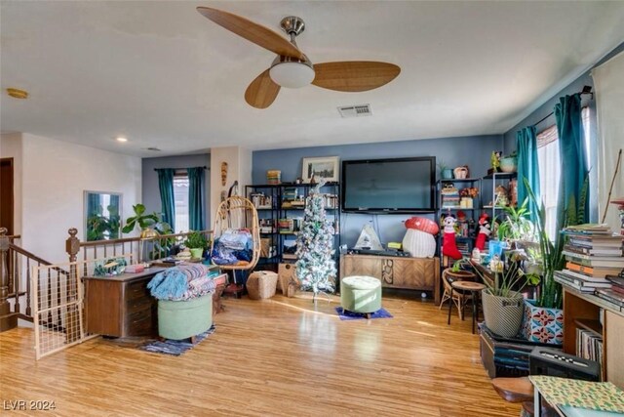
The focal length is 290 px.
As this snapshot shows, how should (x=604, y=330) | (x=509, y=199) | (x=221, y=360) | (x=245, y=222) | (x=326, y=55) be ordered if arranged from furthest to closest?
(x=245, y=222) → (x=509, y=199) → (x=221, y=360) → (x=326, y=55) → (x=604, y=330)

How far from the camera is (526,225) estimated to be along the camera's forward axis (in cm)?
312

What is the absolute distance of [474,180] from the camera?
169 inches

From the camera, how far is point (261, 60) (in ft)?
7.17

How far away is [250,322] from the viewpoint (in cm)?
349

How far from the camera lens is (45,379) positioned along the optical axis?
89.1 inches

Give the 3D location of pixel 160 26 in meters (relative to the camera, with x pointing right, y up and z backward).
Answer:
(-0.95, 1.13, -1.78)

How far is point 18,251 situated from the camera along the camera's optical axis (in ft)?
10.9

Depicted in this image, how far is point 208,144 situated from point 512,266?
4.64 metres

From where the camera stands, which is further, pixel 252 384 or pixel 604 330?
pixel 252 384

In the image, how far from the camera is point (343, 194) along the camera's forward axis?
4.92 meters

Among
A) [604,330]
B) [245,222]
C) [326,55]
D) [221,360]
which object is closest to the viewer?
[604,330]

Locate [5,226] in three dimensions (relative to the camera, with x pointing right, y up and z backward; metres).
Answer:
(-4.71, -0.27, -4.38)

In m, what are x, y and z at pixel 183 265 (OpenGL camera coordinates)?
(-1.45, -0.64, -3.21)

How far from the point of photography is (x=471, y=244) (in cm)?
443

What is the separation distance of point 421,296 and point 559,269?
256 centimetres

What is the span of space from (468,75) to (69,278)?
420 centimetres

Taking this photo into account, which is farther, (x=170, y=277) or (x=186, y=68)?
(x=170, y=277)

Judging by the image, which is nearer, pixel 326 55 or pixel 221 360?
pixel 326 55

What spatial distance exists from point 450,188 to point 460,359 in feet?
8.39

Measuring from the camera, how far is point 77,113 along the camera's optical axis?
11.1 ft

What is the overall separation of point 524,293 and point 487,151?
2598mm

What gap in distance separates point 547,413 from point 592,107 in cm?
228
